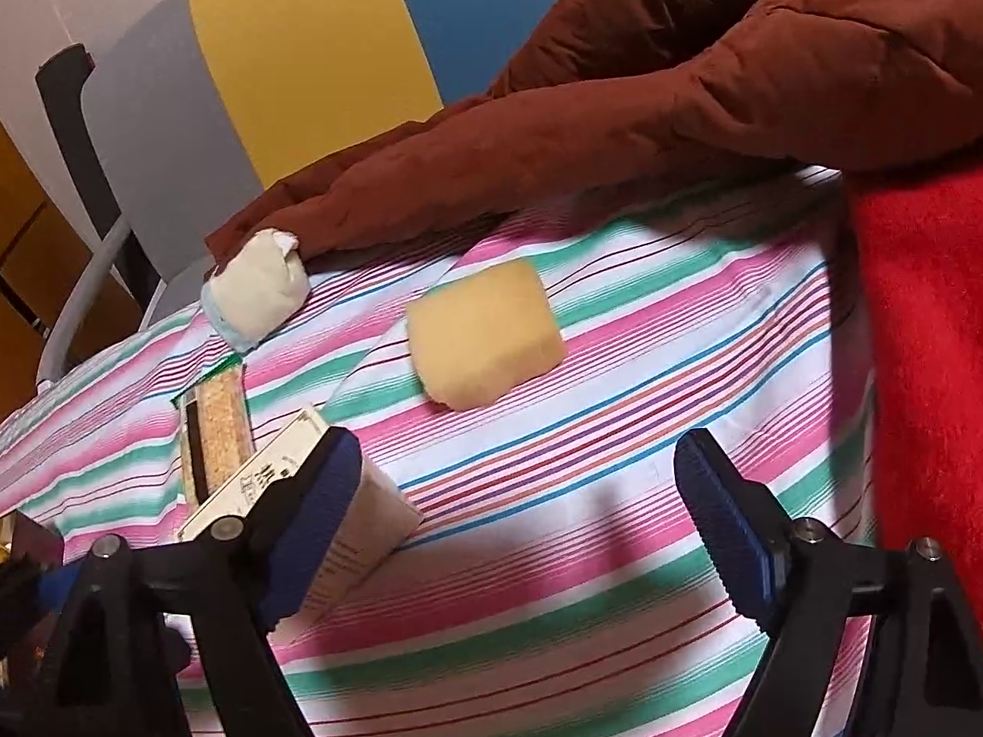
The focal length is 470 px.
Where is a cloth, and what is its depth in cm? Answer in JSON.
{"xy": [727, 45], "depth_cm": 18.2}
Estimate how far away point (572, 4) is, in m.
0.282
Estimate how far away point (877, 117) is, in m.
0.136
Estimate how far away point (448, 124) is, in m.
0.248
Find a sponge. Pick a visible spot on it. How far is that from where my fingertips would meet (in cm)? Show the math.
Where the fingertips would meet: pixel (520, 432), depth ≈ 12.9 cm
Sponge: pixel (486, 333), depth ≈ 19.9 cm
Forward = object depth − fingertip depth = 19.9 − 12.9 = 7.0 cm
Right of the fingertips ≈ -1.4 cm
Down from the fingertips ≈ -2.4 cm
Total distance = √(forward² + right² + down²) = √(7.0² + (-1.4)² + (-2.4)²) = 7.5 cm
